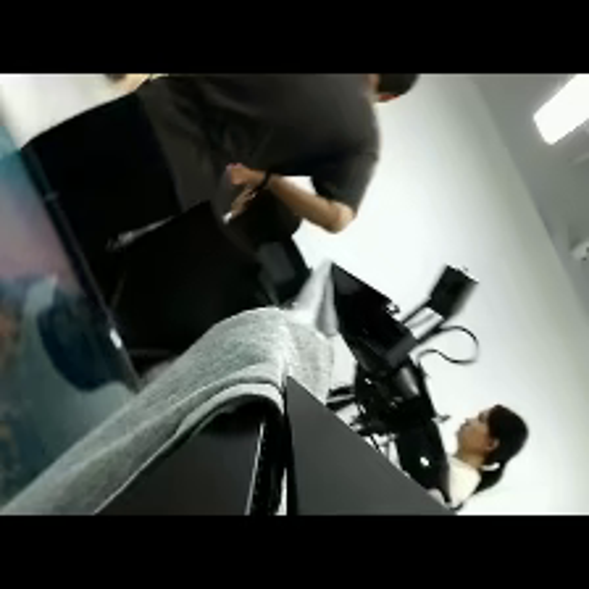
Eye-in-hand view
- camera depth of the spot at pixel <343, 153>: 157 centimetres.
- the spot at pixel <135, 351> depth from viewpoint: 182 centimetres.
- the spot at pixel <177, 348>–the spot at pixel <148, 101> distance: 70 centimetres.
